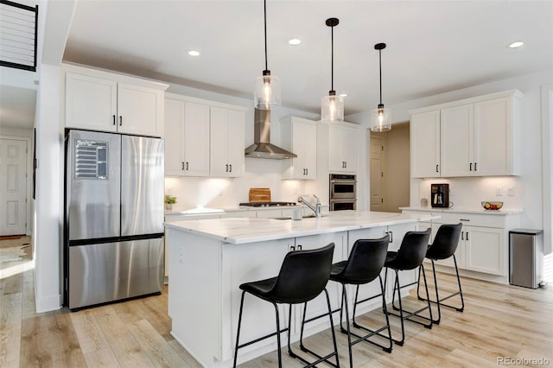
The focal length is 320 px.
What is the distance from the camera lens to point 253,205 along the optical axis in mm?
5113

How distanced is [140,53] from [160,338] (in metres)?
3.03

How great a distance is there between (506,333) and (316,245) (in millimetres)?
1829

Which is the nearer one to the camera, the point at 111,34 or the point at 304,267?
the point at 304,267

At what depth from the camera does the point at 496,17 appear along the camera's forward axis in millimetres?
2932

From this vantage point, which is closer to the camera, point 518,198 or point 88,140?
point 88,140

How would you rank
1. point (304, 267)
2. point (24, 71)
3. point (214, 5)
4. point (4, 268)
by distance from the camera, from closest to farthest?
point (304, 267) → point (214, 5) → point (24, 71) → point (4, 268)

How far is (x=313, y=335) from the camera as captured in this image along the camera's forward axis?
8.89 feet

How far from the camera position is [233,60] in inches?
154

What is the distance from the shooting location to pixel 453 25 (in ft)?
10.1

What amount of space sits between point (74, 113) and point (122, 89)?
564 millimetres

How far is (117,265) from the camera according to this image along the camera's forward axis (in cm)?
348

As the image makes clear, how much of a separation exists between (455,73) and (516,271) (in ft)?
8.94

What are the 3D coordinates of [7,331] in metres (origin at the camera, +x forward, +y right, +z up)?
(2.75, -2.31, -1.26)

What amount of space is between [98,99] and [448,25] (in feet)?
11.9

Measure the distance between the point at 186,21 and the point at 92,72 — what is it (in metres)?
1.24

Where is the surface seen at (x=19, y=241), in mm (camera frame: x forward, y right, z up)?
(6930, -5554, -1241)

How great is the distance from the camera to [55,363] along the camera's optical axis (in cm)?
226

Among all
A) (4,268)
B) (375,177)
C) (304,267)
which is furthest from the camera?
(375,177)

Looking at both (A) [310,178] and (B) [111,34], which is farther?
(A) [310,178]

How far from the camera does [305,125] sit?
5965 mm

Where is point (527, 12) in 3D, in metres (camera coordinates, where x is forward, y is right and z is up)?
(2.85, 2.23, 1.52)

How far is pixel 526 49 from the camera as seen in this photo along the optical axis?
143 inches
